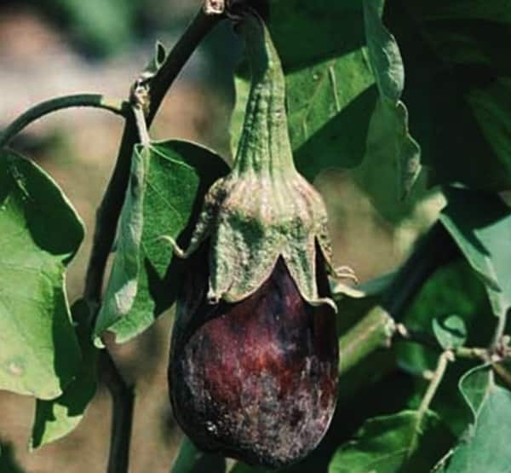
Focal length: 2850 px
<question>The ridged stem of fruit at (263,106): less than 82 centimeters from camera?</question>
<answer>No.</answer>
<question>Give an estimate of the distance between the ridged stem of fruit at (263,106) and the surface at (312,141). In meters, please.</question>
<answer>0.107</answer>
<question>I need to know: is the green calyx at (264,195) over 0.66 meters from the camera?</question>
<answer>Yes.</answer>
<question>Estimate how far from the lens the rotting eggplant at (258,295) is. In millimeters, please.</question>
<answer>1166</answer>
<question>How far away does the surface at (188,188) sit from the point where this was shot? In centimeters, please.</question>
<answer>119.6</answer>
